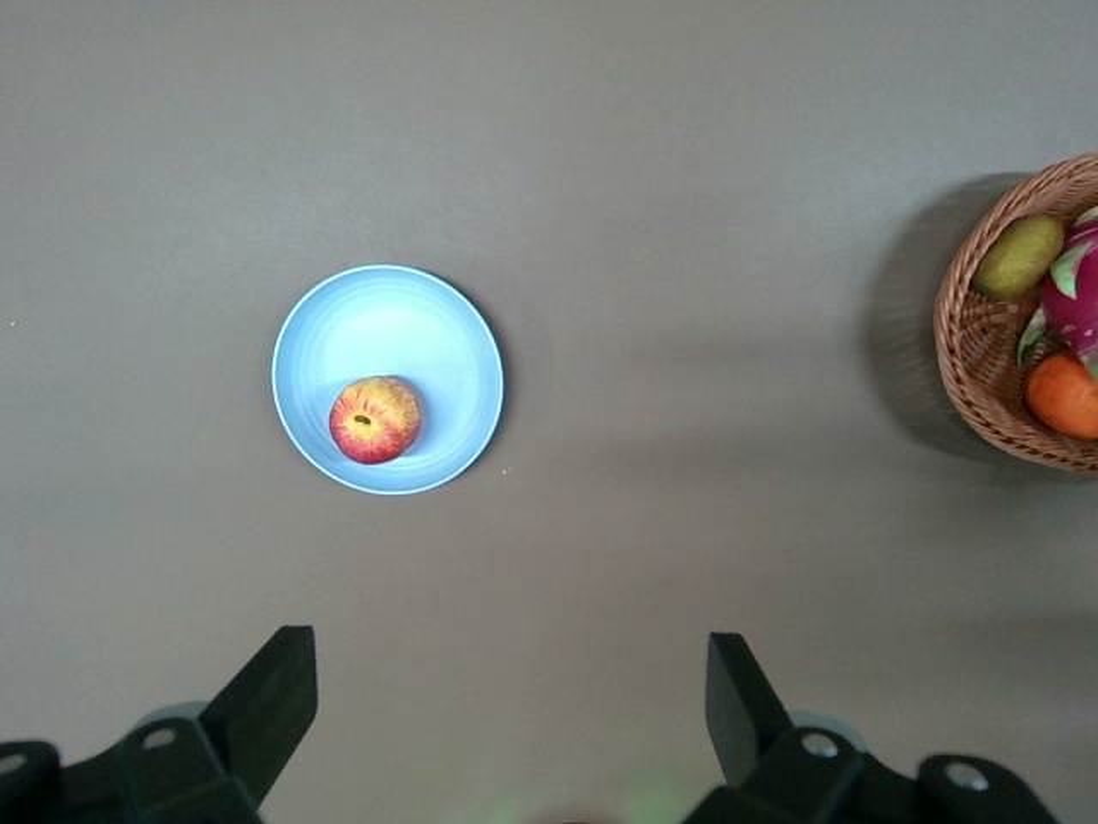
Would you say the apple is wider than 160mm? -> Nope.
Distance of the apple from the lens? Answer in millimetres. A rough figure will do. -> About 538mm.
Tell me how far it is between the blue plate at (395,321) and the apple at (374,412). Answer in millimetres. A rough figure will do. -> About 91mm.
For a two-finger grasp, how wide is the blue plate? Answer in millimetres. A rough figure will do. -> About 200mm.
